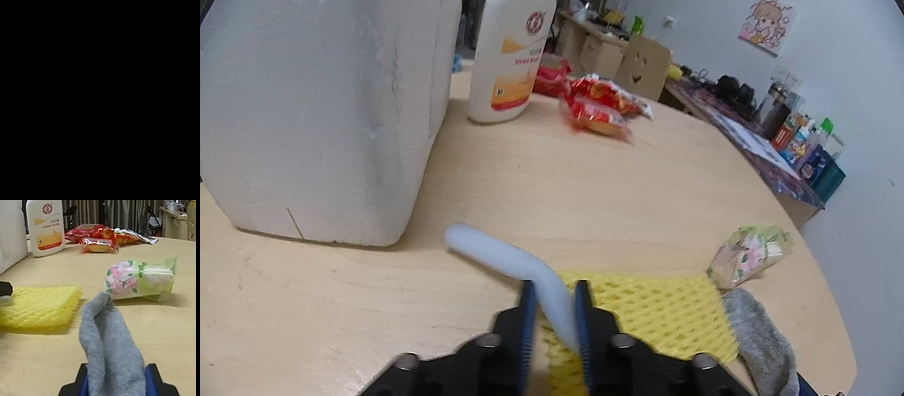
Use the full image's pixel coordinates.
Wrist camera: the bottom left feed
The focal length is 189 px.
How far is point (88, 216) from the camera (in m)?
3.226
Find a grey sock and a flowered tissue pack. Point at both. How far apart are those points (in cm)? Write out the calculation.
Grey sock: at (114, 366), depth: about 11.7 cm
Flowered tissue pack: at (139, 279), depth: about 18.8 cm
Gap in the image plane: about 7.5 cm
Depth gap = 18.8 - 11.7 = 7.1 cm
Total distance = sqrt(gap in the image plane^2 + depth gap^2) = sqrt(7.5^2 + 7.1^2) = 10.3 cm
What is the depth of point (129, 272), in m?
0.187
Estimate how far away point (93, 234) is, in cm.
41.6
